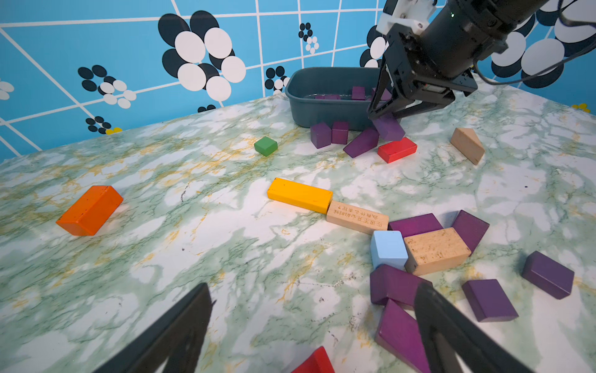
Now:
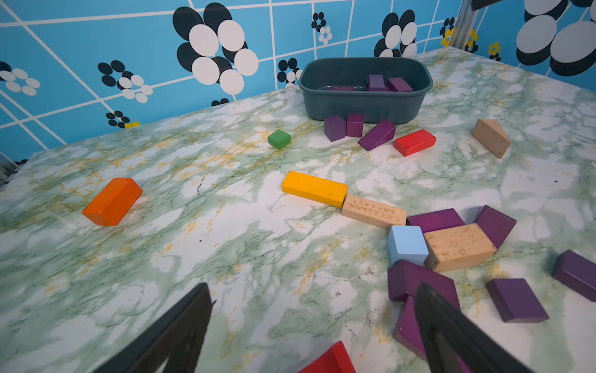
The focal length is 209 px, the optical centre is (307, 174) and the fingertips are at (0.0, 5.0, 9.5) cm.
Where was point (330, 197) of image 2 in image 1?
[315, 203]
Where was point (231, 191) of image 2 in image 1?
[216, 198]
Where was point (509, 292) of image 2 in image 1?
[482, 293]
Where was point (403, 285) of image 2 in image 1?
[385, 289]
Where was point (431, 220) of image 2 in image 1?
[411, 225]
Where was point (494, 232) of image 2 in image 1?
[468, 236]
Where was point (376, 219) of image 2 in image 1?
[359, 225]
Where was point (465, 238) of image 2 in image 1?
[442, 242]
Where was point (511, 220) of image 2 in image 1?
[485, 224]
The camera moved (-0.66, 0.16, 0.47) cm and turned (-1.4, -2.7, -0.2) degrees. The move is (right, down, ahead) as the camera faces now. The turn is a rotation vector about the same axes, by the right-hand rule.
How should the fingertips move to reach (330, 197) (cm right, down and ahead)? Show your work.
Match in image 1: (315, 203)
Lens distortion: small
Corrected for the turn = (315, 203) rotated by (1.4, 2.7, 0.2) degrees = (325, 198)
Disparity in x = 325 − 330 = -5 px, too small to triangulate
Estimated depth ≈ 27.9 cm
Right of the camera ≈ 3.0 cm
Down from the camera ≈ 2.8 cm
Offset = (right, down, depth) − fingertips = (3.0, 2.8, 27.9) − (0.0, 5.0, 9.5) = (3.0, -2.2, 18.4) cm
Between the fingers? no
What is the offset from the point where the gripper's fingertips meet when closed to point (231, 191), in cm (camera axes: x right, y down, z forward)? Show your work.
Match in image 1: (216, 198)
Lens distortion: small
Corrected for the turn = (216, 198) rotated by (1.4, 2.7, 0.2) degrees = (228, 192)
Disparity in x = 228 − 231 = -3 px, too small to triangulate
Estimated depth ≈ 31.8 cm
Right of the camera ≈ -11.6 cm
Down from the camera ≈ 2.3 cm
Offset = (right, down, depth) − fingertips = (-11.6, 2.3, 31.8) − (0.0, 5.0, 9.5) = (-11.6, -2.7, 22.3) cm
Between the fingers? no
